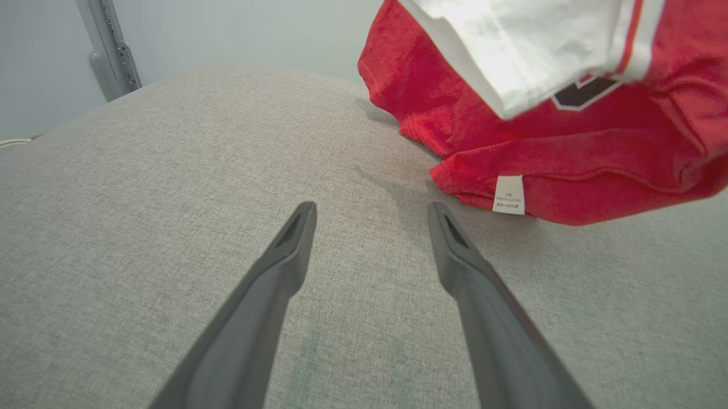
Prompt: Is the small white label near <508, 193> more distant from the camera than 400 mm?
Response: nope

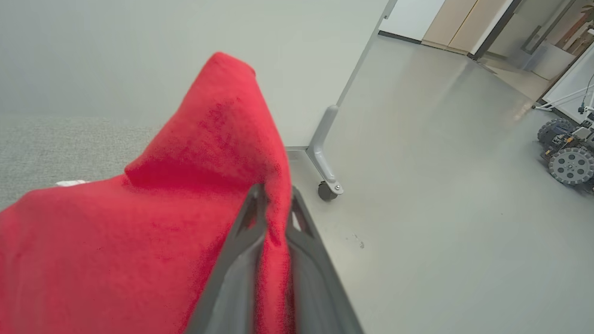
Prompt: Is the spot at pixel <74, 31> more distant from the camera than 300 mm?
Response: yep

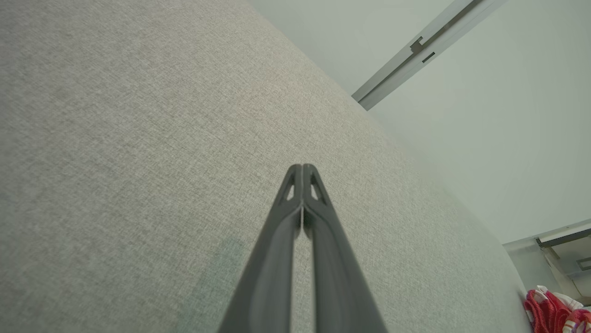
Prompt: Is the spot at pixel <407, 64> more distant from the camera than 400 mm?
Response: yep

